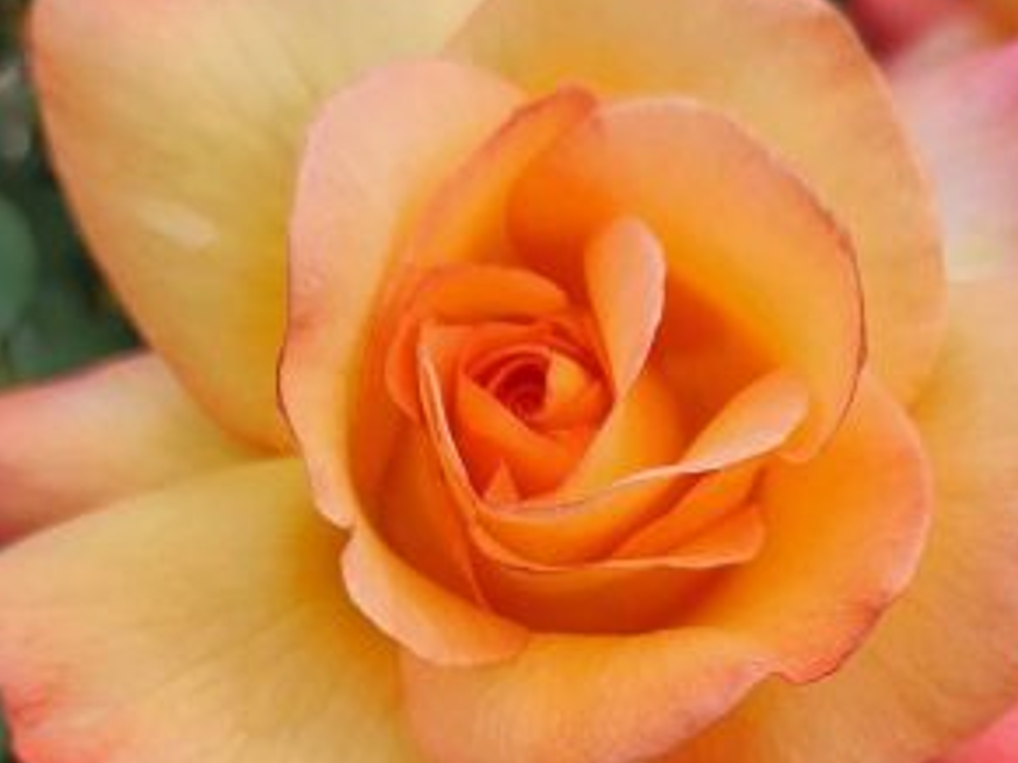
**Question:** Work out how far pixel (484,183) is from the camera's viewpoint.
**Answer:** It's 27.9cm away.

**Question:** How far back from the lens is pixel (991,211)?
**Answer:** Approximately 32.1cm.

**Question:** Say the depth of the rose bud center swirl near (596,365).
**Answer:** The rose bud center swirl near (596,365) sits about 28.6cm away.

**Question:** please estimate depth for pixel (977,208)
**Answer:** It's 32.1cm away.

**Question:** Depth of pixel (564,439) from the viewer?
**Answer:** Looks like 28.2cm.

**Question:** How far off is the rose bud center swirl near (596,365) from pixel (484,183)?
**Answer:** Roughly 1.9cm.

